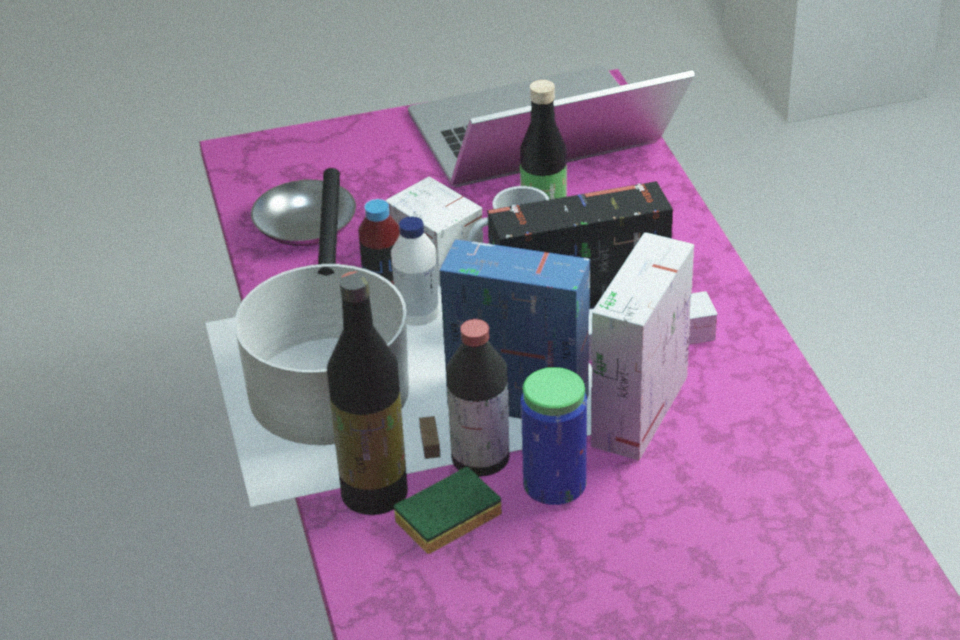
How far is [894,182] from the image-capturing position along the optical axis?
3713 millimetres

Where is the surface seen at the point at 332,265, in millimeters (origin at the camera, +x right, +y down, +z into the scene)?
(-178, -66, 2178)

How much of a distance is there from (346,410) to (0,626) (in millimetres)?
1184

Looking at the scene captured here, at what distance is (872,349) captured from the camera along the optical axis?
3303mm

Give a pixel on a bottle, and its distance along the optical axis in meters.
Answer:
(366,408), 1.907 meters

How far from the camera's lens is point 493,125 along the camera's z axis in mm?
2339

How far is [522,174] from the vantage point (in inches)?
91.75

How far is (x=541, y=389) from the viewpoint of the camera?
6.353 ft

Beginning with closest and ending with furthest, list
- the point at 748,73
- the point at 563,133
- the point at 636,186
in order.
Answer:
the point at 636,186 < the point at 563,133 < the point at 748,73

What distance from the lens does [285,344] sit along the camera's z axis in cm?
222.6

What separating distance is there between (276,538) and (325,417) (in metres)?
0.96

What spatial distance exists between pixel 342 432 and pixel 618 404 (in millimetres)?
315

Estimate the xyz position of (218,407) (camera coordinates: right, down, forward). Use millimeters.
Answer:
(-470, 157, 3239)

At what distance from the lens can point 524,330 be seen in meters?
2.04

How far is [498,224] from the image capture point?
84.90 inches

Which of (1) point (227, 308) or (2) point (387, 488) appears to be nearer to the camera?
(2) point (387, 488)

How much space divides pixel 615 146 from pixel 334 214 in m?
0.49

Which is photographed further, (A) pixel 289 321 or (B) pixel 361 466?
(A) pixel 289 321
